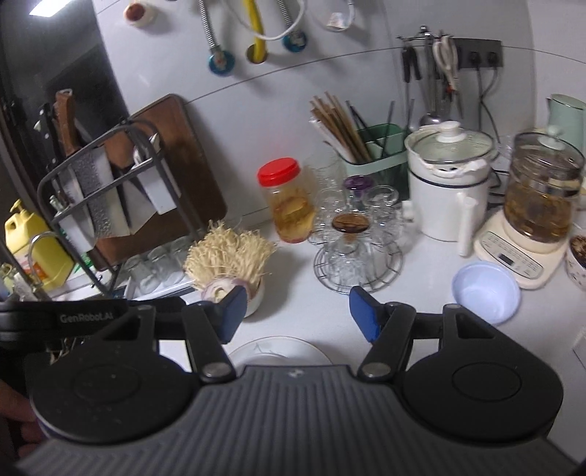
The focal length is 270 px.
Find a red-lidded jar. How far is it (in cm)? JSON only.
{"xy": [279, 177], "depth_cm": 53.4}
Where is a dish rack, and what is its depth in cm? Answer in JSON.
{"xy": [129, 126], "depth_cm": 35.9}
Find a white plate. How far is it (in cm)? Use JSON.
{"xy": [279, 349], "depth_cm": 35.8}
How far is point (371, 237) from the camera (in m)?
0.411
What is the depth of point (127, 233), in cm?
46.7
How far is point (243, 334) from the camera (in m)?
0.439
